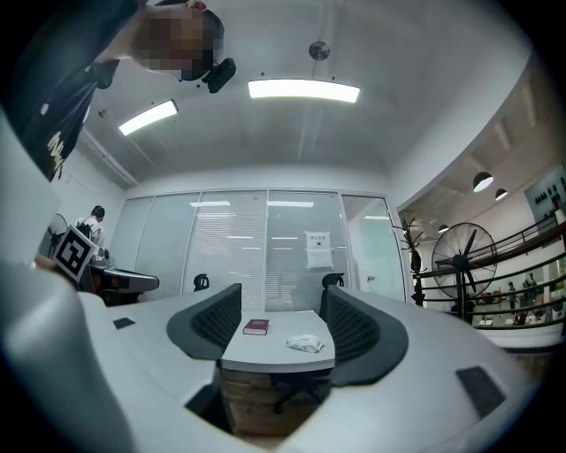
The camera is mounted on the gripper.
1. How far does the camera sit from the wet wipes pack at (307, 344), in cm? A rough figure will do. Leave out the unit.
56
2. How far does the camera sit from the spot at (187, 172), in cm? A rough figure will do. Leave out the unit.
212
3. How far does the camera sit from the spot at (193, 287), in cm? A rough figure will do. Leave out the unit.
144
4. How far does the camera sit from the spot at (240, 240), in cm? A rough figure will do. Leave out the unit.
168
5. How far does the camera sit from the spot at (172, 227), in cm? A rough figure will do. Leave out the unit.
173
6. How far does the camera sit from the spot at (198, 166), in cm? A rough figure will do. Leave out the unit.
216
